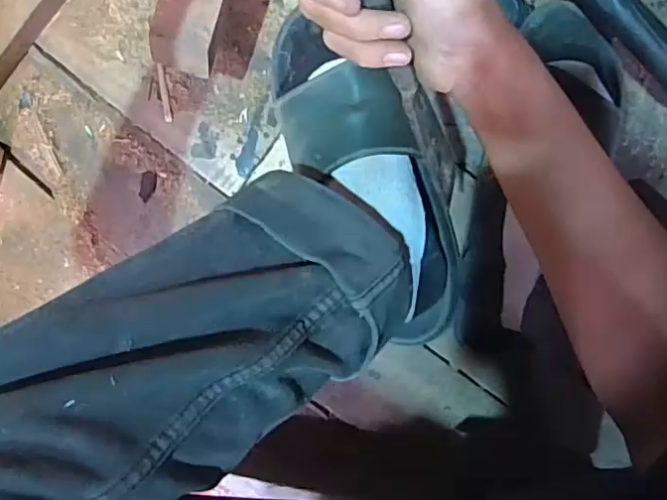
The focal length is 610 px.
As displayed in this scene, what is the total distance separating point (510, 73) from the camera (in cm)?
26.6

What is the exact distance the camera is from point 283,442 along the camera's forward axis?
1.846 ft

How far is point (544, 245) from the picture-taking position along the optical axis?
0.981ft

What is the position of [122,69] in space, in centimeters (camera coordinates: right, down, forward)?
(-18.9, -16.1, 51.0)

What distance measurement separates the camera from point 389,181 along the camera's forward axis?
413mm

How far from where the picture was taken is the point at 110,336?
0.290m

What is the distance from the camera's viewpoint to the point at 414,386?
1.783ft

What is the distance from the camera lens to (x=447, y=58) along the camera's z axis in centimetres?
27.7

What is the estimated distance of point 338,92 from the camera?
0.425 m

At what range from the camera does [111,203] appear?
1.767 feet
